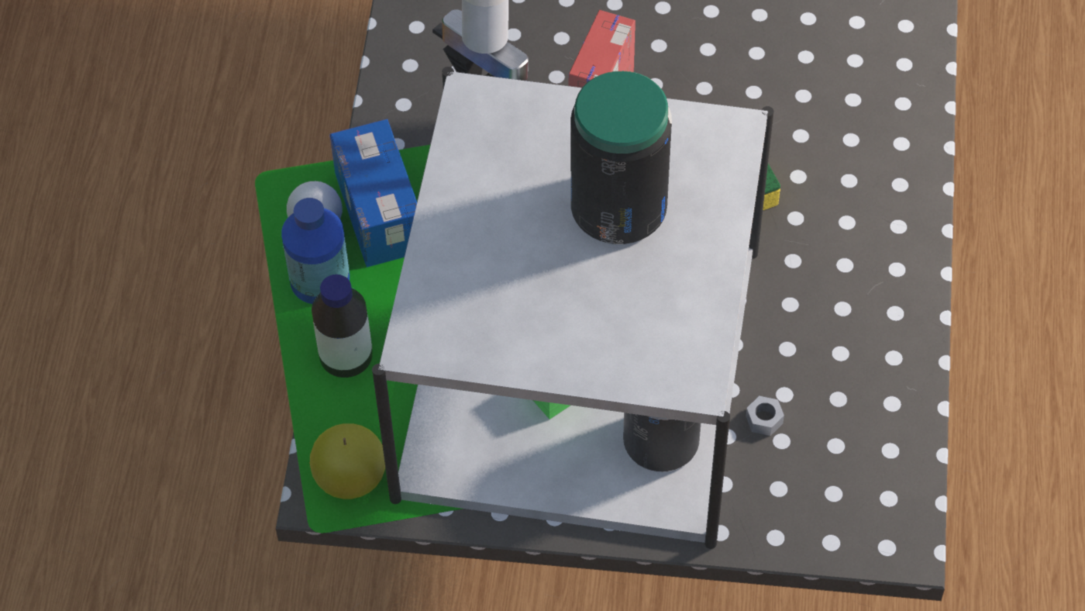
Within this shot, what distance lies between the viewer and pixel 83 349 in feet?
11.06

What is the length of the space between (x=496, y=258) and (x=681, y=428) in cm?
24.3

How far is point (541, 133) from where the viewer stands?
2.32m

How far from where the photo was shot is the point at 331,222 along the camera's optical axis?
2.44 metres

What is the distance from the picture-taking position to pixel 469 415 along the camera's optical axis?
7.947 ft

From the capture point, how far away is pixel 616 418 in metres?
2.42

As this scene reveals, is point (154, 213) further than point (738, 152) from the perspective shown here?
Yes

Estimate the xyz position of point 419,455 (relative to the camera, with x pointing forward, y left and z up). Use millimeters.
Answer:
(2399, 119, -145)

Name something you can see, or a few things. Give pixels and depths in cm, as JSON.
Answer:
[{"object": "box", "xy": [374, 190], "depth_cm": 250.3}, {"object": "jar", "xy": [620, 157], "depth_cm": 214.0}]

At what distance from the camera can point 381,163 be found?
8.268 feet

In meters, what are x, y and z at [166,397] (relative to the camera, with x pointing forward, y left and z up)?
(3.328, 0.505, -0.123)

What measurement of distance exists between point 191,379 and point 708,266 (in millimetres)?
1272

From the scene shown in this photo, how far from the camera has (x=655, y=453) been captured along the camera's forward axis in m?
2.35

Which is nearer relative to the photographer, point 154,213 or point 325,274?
point 325,274

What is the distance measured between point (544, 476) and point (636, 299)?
0.815 ft

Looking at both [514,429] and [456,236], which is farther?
[514,429]

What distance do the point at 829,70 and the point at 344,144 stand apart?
535 mm

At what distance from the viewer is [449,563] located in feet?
10.47
